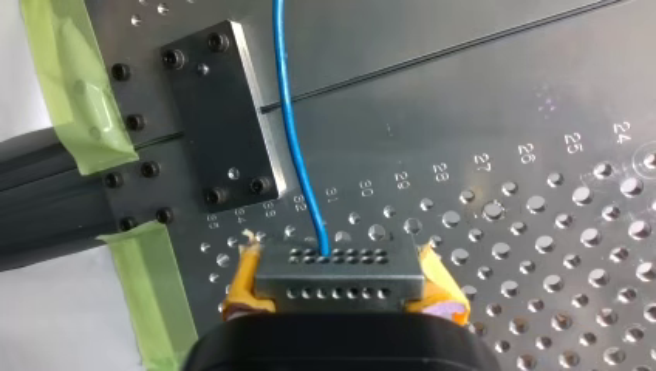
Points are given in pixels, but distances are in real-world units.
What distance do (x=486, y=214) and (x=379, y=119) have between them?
0.234ft

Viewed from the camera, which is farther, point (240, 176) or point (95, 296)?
point (95, 296)

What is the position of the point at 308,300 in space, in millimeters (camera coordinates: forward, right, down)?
(110, -5, 24)

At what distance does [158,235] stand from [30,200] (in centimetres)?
11.9

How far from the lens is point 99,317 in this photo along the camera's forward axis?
1.085ft

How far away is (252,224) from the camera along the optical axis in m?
0.276

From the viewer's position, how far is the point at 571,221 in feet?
0.724

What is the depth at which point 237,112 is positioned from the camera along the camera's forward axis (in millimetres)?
259

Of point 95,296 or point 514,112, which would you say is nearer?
point 514,112

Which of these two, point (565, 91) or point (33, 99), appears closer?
point (565, 91)

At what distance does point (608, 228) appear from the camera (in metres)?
0.215

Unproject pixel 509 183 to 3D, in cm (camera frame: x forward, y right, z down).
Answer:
(22.6, 8.7, -0.7)

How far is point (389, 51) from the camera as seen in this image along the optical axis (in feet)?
0.758

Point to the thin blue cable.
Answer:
(293, 132)

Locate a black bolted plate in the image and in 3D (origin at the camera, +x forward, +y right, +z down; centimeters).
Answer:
[220,115], at (26.3, -6.2, -4.7)

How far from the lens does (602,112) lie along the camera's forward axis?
0.207m

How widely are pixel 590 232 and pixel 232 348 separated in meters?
0.196

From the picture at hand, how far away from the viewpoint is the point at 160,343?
317 mm
